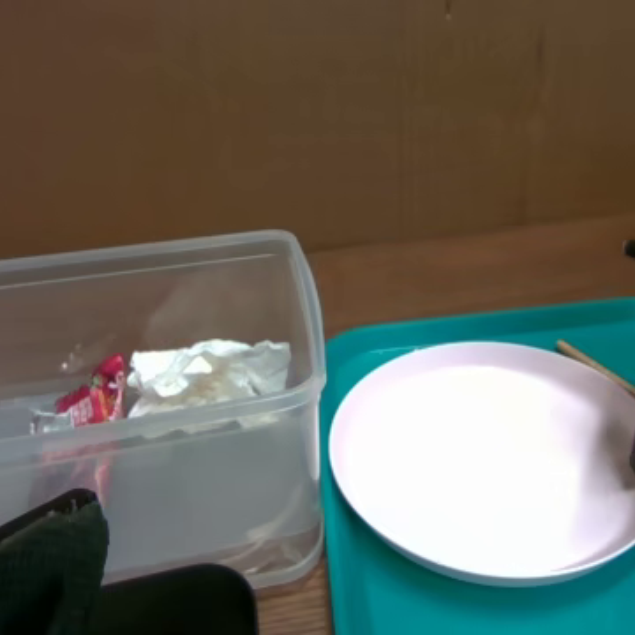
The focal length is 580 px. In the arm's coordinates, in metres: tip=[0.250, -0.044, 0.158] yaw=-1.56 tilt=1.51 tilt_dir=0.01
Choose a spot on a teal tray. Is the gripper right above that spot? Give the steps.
Teal tray: at (394, 598)
Spot straight below the gripper: below the picture
Error right in the picture ≈ 0.002 m
Error up in the picture ≈ 0.101 m
Picture right, in the arm's axes = (cos(yaw), sin(yaw)) = (cos(-1.56), sin(-1.56)) = (0.011, -1.000)
Picture up, in the arm's axes = (-sin(yaw), cos(yaw)) = (1.000, 0.011)
Move = error right · picture right + error up · picture up = 0.002 · (0.011, -1.000) + 0.101 · (1.000, 0.011) = (0.101, -0.001) m
Goal = tip + move = (0.250, -0.044) + (0.101, -0.001) = (0.351, -0.045) m
Length of the move = √(0.101² + (-0.001)²) = 0.101 m
Lined up (within 0.02 m)? 0.101 ≥ 0.02, so no
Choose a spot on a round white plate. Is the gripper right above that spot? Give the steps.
Round white plate: at (484, 429)
Spot straight below the gripper: below the picture
Error right in the picture ≈ 0.059 m
Error up in the picture ≈ 0.209 m
Picture right, in the arm's axes = (cos(yaw), sin(yaw)) = (cos(-1.56), sin(-1.56)) = (0.011, -1.000)
Picture up, in the arm's axes = (-sin(yaw), cos(yaw)) = (1.000, 0.011)
Move = error right · picture right + error up · picture up = 0.059 · (0.011, -1.000) + 0.209 · (1.000, 0.011) = (0.210, -0.057) m
Goal = tip + move = (0.250, -0.044) + (0.210, -0.057) = (0.460, -0.101) m
Length of the move = √(0.210² + (-0.057)²) = 0.218 m
Lined up (within 0.02 m)? 0.218 ≥ 0.02, so no
